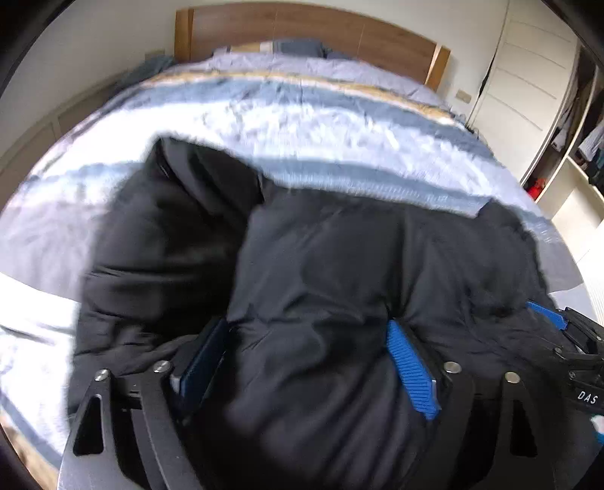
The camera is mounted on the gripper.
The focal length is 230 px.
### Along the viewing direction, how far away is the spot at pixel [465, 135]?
77.4 centimetres.

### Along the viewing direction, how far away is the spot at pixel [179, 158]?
12.4 centimetres.

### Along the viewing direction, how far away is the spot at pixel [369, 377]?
8.8 centimetres.

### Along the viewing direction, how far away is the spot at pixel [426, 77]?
112.1 centimetres.

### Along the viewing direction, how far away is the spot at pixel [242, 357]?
9.2 centimetres.

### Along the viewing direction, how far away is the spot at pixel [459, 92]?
123.1 centimetres.

